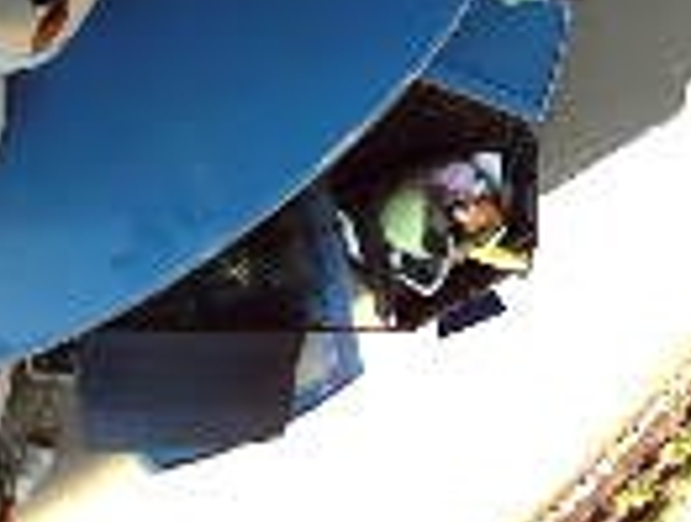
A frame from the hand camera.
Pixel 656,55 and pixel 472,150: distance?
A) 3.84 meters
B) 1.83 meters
B
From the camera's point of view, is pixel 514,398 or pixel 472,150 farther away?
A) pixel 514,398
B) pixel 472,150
A
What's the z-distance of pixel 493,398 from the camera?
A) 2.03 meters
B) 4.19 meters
A
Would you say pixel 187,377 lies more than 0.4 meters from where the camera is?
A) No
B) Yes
B
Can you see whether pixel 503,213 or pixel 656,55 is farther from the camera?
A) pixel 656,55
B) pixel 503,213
A
